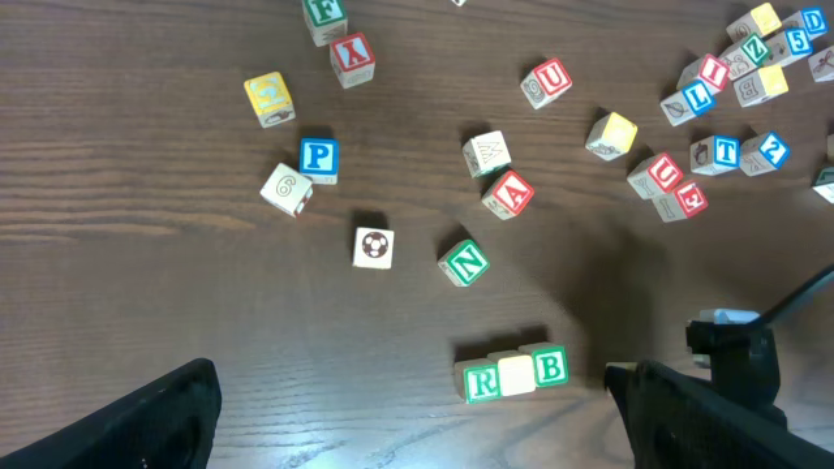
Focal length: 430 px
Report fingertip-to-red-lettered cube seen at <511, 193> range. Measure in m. 0.292 m.
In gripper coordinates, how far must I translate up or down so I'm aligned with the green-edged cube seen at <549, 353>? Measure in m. Down 0.175 m.
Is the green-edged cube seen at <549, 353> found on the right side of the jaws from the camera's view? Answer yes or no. Yes.
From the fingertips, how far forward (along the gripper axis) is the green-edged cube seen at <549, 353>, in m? 0.206 m.
